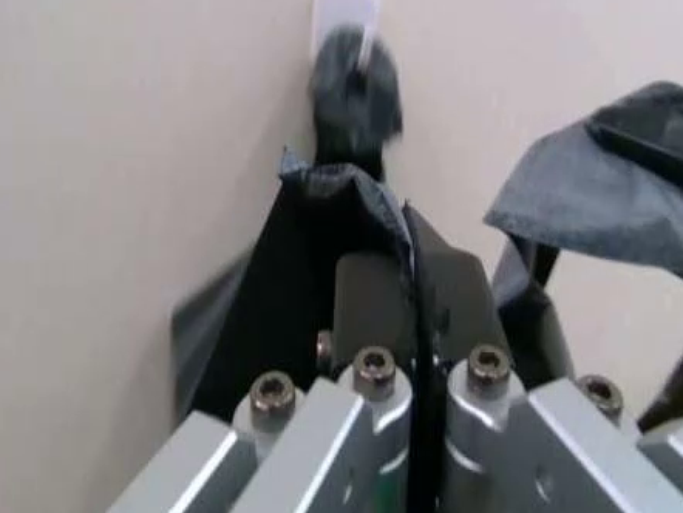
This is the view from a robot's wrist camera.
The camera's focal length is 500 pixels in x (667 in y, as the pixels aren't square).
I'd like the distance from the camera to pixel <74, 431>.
33.3 cm
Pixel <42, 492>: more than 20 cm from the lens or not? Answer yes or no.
yes
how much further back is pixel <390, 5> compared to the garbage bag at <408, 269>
25.6 cm
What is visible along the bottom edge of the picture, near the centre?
Silver metal parts of a gripper, fitted with bolts, are visible there.
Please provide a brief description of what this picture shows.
A mechanical gripper with metal parts and dark fingers is seen close to thin, crumpled black material against a pale, plain background.
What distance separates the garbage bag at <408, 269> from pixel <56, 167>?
26.3 cm
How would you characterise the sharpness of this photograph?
Somewhat blurry and soft
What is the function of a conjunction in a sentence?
A conjunction joins words, phrases or clauses together.
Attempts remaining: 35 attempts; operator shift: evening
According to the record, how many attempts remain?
35 attempts
